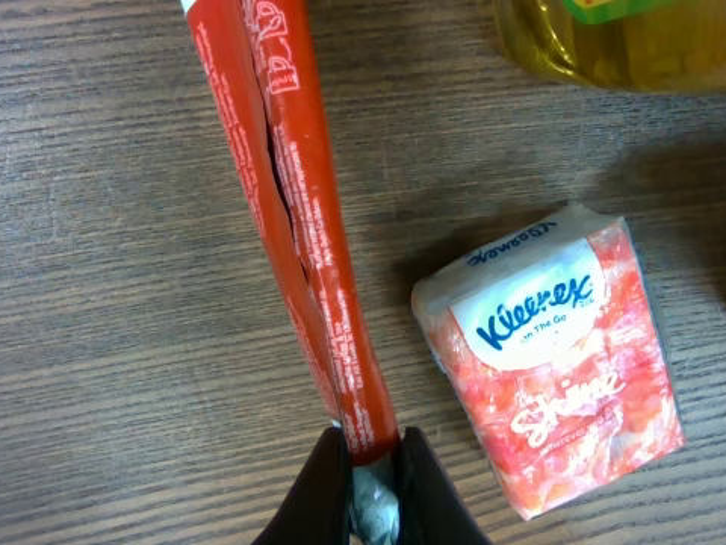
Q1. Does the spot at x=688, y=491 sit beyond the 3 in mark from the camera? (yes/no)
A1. Yes

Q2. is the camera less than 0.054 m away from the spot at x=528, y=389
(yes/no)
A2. No

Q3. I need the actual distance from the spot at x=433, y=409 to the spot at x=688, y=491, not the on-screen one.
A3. ~109 mm

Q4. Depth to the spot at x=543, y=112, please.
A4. ~128 mm

